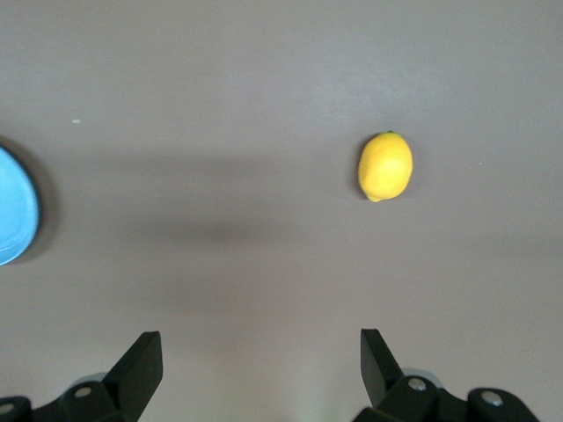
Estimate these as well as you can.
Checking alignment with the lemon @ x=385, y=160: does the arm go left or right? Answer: From the hand's current position, the lemon @ x=385, y=160 is to the right.
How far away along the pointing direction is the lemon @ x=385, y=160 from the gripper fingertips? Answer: For the fingertips to be even with the lemon @ x=385, y=160, the arm must advance 10.3 in.
